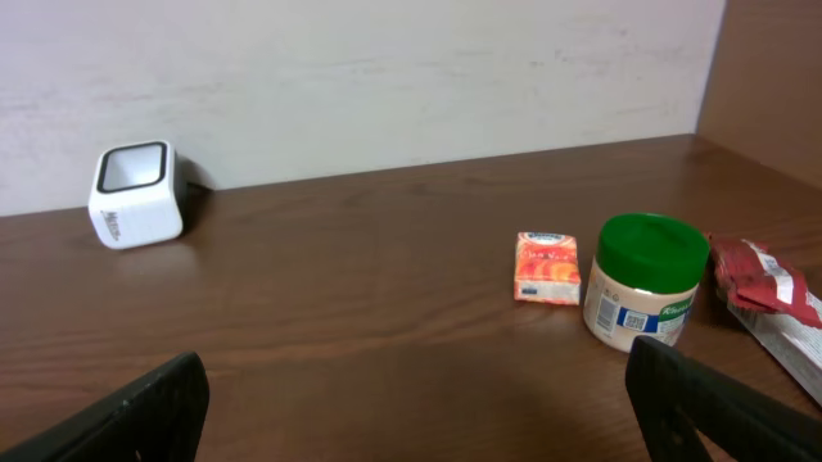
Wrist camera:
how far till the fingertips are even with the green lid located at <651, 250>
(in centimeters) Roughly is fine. Around 17 cm.
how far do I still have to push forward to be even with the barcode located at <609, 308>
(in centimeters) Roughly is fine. Around 17 cm.
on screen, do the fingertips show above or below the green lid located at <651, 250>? Below.
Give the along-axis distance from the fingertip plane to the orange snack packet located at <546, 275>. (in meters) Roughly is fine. Around 0.22 m.
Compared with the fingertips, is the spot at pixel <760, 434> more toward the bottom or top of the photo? Bottom.
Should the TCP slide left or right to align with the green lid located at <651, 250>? Right.
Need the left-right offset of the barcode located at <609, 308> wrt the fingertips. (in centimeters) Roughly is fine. Right: 14 cm.
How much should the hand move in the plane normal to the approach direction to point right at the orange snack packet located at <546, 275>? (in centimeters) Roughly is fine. Right: 11 cm, then down: 11 cm.
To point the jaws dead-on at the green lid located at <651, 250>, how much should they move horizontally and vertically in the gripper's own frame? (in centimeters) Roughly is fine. Right: 16 cm, then down: 5 cm.
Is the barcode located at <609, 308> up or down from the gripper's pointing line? Down.
